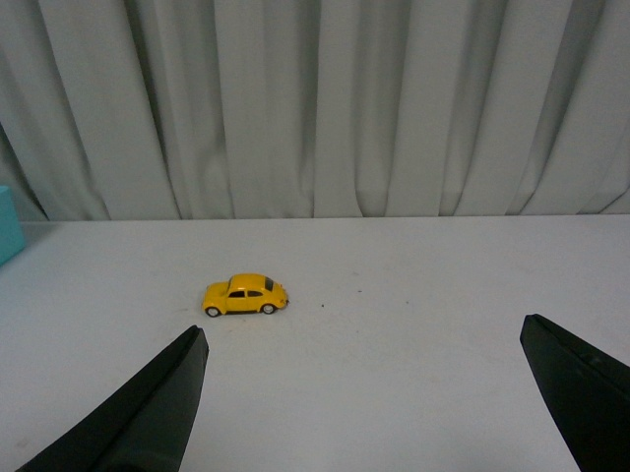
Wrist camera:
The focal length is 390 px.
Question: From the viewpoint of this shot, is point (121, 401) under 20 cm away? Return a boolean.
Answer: true

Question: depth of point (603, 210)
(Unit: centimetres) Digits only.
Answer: 66.6

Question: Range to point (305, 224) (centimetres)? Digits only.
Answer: 70.2

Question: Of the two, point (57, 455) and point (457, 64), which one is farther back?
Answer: point (457, 64)

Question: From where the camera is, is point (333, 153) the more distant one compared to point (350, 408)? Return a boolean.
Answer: true

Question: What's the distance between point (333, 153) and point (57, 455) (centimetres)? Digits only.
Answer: 55.9

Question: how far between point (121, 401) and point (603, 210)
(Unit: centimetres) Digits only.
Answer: 79.9

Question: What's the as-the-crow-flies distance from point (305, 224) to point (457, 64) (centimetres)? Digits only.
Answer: 34.4

